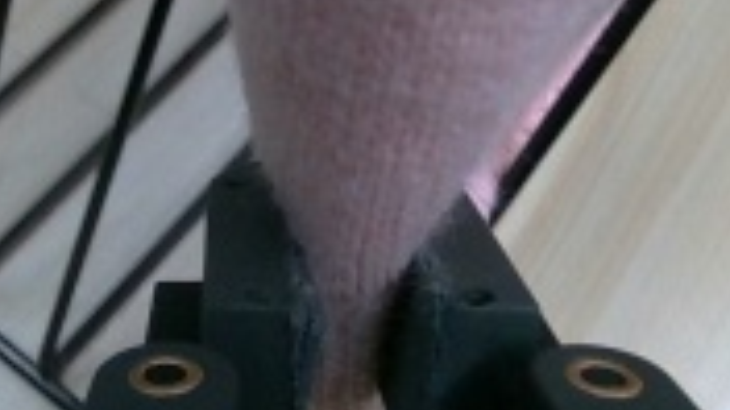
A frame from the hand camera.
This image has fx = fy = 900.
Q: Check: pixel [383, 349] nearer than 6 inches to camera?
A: Yes
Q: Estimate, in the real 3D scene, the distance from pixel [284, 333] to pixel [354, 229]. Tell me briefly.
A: approx 0.5 inches
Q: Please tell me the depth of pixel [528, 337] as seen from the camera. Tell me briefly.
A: I'd say 3.1 inches.
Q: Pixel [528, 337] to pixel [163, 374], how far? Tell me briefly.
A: Around 1.2 inches, point to point.
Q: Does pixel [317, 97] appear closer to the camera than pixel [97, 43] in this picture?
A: Yes
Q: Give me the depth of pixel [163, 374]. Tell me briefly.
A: Roughly 2.9 inches from the viewpoint.
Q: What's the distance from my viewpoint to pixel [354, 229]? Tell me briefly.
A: Pixel [354, 229] sits about 3.3 inches away.
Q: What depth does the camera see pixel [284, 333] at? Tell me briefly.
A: Around 3.1 inches.
